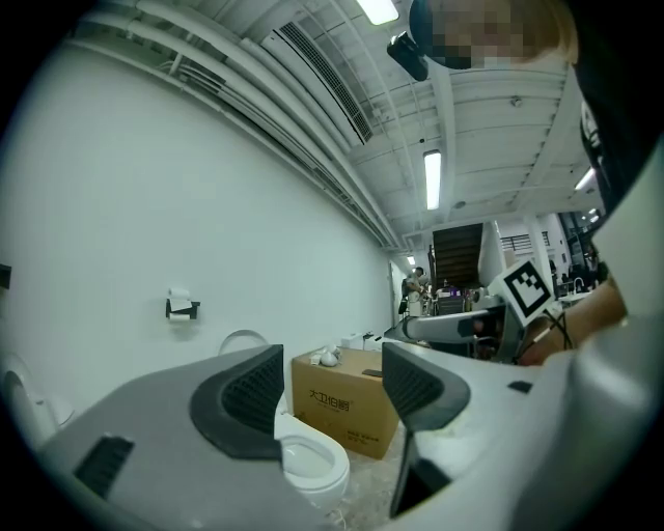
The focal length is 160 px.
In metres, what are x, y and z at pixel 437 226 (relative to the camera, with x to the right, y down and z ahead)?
(2.223, -0.826, 2.940)

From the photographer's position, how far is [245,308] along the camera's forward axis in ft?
3.074

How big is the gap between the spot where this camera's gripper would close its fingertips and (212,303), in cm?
98.1

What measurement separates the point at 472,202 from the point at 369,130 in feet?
8.373

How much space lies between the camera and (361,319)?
2.444 m

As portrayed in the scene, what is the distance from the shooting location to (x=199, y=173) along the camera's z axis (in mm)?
734

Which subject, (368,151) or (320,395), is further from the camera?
(368,151)

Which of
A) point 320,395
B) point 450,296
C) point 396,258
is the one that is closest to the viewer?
point 320,395

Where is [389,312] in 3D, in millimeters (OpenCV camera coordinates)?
(1540, 1310, 4052)

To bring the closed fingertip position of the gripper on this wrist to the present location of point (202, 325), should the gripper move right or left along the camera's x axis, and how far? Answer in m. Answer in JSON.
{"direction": "left", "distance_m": 0.739}

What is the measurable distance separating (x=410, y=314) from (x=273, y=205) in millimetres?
3273

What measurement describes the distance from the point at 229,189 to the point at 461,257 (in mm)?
4872

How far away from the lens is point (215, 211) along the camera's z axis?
832 mm

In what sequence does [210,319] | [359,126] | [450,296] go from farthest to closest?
[450,296]
[359,126]
[210,319]

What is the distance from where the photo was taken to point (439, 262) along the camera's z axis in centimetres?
385.0

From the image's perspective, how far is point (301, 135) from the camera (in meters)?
1.134

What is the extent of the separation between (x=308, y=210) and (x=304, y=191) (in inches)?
8.82

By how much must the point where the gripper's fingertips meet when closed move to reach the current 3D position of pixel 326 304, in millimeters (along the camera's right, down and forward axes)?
(-87, 386, 1596)

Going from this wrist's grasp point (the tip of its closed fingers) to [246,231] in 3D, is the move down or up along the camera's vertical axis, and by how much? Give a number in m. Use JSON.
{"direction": "up", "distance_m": 0.291}

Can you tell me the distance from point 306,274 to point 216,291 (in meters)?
0.835

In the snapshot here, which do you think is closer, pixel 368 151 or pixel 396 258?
pixel 368 151

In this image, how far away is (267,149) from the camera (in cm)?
122.6

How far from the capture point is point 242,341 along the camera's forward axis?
0.718 m

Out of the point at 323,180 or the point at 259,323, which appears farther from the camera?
the point at 323,180

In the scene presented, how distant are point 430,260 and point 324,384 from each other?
4.723 metres

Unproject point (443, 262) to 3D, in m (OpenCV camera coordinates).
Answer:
(3.042, -0.060, 3.803)

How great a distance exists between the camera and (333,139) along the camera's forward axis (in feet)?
4.099
